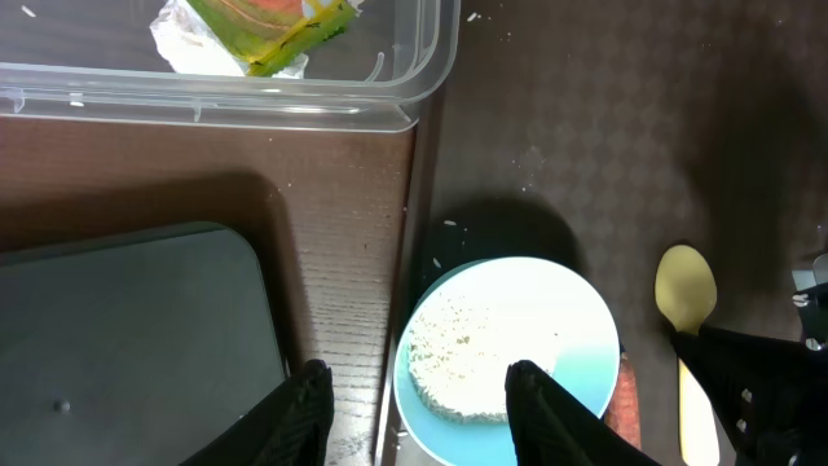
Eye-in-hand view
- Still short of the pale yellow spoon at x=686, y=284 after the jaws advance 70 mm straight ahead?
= Yep.
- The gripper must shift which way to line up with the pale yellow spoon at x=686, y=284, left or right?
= right
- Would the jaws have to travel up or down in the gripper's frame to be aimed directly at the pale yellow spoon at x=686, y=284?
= Down.
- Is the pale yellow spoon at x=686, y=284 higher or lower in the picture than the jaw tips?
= Higher.
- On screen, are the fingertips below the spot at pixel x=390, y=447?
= Nope.
